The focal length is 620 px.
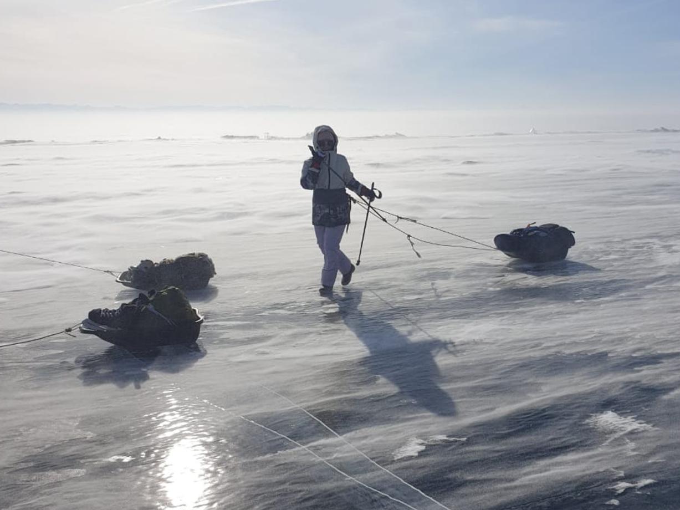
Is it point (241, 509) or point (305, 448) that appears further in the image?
point (305, 448)

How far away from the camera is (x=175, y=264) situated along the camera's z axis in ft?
22.1

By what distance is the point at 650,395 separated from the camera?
13.5 ft

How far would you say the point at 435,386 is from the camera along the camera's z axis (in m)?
4.28

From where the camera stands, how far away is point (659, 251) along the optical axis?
879cm

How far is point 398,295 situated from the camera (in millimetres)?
6674

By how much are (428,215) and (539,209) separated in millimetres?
2697

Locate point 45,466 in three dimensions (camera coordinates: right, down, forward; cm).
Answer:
(-152, 109, 318)

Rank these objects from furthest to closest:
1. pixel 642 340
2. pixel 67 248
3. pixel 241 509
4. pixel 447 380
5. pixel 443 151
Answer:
1. pixel 443 151
2. pixel 67 248
3. pixel 642 340
4. pixel 447 380
5. pixel 241 509

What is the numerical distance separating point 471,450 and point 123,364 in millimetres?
2644

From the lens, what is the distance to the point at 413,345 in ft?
16.8

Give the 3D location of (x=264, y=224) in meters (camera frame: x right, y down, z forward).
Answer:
(-1.46, -0.59, 11.82)

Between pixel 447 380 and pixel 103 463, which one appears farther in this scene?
pixel 447 380

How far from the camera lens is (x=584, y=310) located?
19.8ft

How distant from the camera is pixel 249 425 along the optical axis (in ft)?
12.1

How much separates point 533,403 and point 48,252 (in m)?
7.43

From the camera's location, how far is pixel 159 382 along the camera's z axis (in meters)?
4.28

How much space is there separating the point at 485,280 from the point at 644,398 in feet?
10.8

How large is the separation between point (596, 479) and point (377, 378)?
5.36 ft

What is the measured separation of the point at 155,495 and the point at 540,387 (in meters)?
2.61

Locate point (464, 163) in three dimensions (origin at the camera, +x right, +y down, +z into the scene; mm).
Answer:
(6690, -4945, 33340)

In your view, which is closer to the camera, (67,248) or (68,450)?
(68,450)

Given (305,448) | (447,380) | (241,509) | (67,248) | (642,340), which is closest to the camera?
(241,509)
